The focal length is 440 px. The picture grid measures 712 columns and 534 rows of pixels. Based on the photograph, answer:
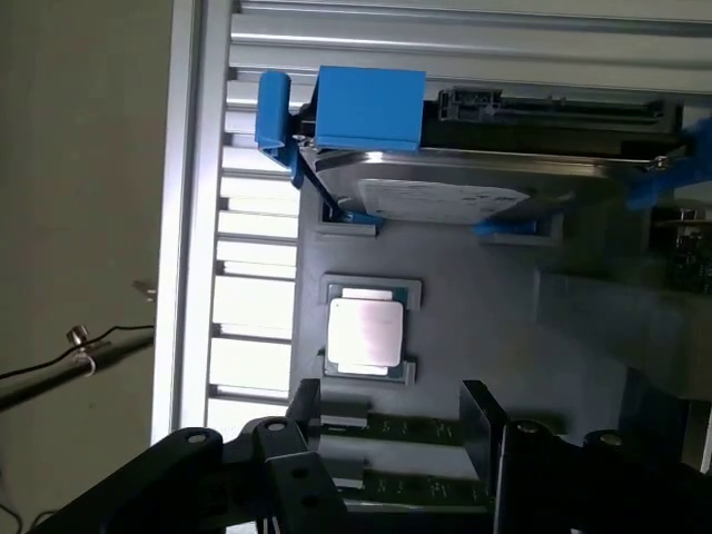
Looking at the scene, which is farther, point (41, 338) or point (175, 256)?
point (41, 338)

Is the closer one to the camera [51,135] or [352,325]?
[352,325]

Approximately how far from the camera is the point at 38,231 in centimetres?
116.2

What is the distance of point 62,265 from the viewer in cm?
115.9

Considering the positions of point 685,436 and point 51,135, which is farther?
point 51,135

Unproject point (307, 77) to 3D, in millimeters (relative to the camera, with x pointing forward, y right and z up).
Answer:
(266, -29, 119)

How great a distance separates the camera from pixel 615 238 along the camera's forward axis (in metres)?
0.241

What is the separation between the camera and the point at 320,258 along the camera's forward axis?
26.2 cm

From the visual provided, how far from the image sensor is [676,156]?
0.106 m

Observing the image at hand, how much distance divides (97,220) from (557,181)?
4.141ft

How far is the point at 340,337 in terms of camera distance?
24.9 centimetres

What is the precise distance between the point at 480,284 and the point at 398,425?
0.095 meters

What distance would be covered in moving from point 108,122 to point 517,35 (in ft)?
3.833

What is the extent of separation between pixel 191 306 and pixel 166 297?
1.6cm

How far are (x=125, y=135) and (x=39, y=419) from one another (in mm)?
816

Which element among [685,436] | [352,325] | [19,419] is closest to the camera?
[685,436]

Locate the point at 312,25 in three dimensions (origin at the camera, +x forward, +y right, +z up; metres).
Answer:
(0.263, -0.026, 0.150)

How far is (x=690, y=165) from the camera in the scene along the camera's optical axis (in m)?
0.108

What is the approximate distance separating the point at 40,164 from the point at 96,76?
0.277 metres

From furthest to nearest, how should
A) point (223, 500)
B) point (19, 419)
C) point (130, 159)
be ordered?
point (19, 419) > point (130, 159) > point (223, 500)

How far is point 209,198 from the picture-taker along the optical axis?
0.890ft

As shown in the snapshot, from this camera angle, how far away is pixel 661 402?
20.4 cm

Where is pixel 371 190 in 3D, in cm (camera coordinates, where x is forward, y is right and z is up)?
(15.6, 0.6, 2.9)
